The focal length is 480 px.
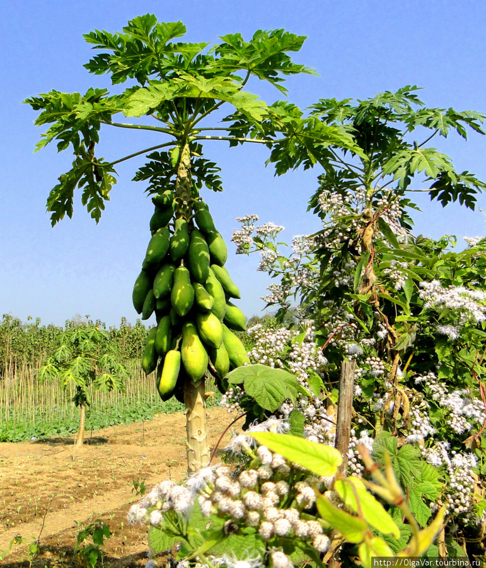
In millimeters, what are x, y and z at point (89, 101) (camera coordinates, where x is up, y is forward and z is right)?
(847, 2240, -711)

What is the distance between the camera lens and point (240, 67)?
84.9 inches

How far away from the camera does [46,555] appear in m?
4.80

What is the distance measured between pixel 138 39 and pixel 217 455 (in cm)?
601

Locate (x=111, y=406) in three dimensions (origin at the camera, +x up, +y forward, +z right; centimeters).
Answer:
(-423, 1666, -452)

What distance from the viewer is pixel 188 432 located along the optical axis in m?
2.13

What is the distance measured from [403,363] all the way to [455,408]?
32 centimetres

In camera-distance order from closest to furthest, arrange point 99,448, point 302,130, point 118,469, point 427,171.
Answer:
point 302,130 → point 427,171 → point 118,469 → point 99,448

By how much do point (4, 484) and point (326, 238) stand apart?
799cm

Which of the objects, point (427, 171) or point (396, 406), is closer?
point (396, 406)

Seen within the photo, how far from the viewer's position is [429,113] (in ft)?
13.5

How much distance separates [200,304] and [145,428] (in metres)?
12.9

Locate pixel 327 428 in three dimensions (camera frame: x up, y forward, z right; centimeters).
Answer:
(-52, 173, 30)

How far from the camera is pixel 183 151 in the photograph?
2340mm

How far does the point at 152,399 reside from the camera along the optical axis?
18125 mm

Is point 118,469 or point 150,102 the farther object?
point 118,469

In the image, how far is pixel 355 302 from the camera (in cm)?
219

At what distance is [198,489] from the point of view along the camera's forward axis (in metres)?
1.04

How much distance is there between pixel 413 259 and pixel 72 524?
5.63m

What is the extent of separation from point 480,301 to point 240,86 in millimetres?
1398

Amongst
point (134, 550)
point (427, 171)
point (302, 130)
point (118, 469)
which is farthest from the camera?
point (118, 469)

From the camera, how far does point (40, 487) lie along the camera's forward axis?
791 centimetres

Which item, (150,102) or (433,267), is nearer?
(150,102)
